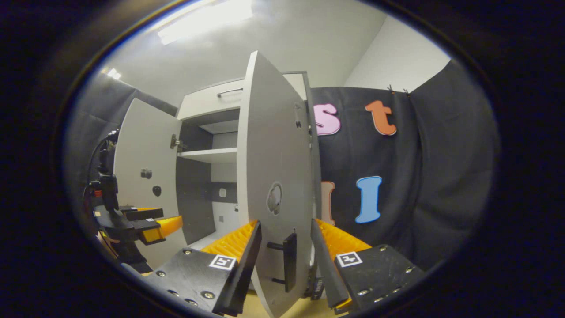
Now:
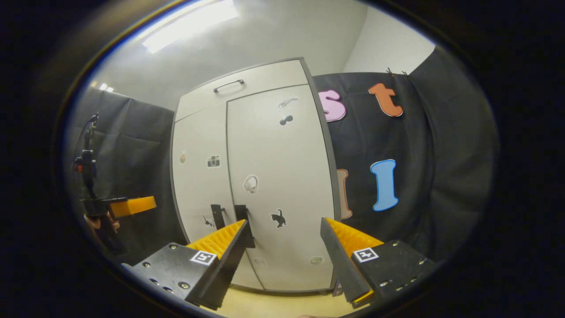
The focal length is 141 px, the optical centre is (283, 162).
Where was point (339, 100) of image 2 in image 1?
[335, 114]
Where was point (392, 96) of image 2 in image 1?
[388, 114]
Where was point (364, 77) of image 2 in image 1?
[364, 93]
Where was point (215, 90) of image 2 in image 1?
[219, 95]
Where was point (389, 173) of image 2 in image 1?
[375, 189]
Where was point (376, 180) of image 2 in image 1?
[360, 195]
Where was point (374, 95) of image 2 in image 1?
[371, 112]
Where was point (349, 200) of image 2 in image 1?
[333, 211]
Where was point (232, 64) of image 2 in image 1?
[238, 67]
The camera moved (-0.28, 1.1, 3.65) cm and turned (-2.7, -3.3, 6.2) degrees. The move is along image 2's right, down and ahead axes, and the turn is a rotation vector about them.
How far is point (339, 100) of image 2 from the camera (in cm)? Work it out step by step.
Same point in image 1: (335, 114)
Lens distortion: too large to triangulate
Depth by eye ≈ 70.7 cm
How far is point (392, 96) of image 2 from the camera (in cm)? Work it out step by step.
Same point in image 1: (388, 114)
Lens distortion: too large to triangulate
Depth by eye ≈ 57.7 cm
